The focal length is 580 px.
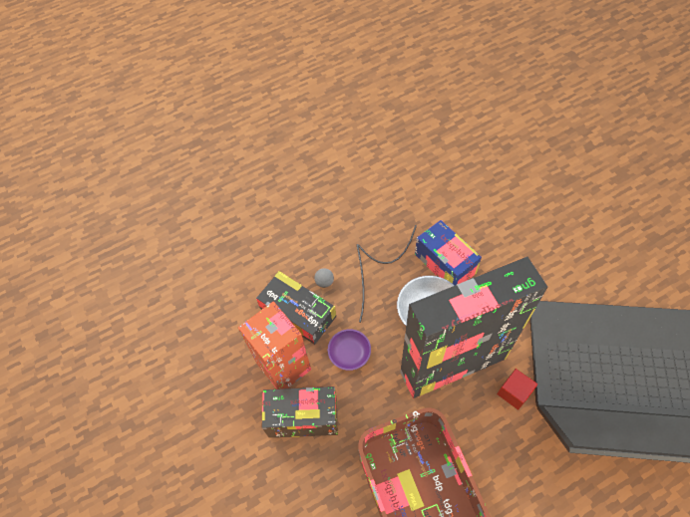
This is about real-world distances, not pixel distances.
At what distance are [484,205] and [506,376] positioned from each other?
0.388 metres

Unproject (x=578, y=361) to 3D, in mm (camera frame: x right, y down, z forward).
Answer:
(436, 192, 1079)

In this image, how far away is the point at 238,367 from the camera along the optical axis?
1.113 meters

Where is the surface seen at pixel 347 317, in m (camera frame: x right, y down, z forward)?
(0.005, 0.118, 1.156)

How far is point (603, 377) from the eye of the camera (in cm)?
106.1

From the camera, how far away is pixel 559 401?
1042 mm

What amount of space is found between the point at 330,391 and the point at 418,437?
182 mm

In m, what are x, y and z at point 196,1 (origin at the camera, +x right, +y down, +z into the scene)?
(-0.426, -0.739, 1.666)

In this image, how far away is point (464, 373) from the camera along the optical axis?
1.058 m

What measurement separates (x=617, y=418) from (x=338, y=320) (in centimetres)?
52.9

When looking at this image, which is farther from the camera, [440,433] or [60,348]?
[60,348]

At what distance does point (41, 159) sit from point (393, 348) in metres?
0.968

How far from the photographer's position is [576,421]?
96.0cm

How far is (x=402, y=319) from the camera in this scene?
111.7cm

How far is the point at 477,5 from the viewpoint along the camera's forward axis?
160.3 centimetres

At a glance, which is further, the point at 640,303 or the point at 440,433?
the point at 640,303

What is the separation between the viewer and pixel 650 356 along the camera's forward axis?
1.077 metres

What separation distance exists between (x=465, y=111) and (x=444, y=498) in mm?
892

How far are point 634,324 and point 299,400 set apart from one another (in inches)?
25.80

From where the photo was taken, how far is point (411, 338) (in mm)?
896
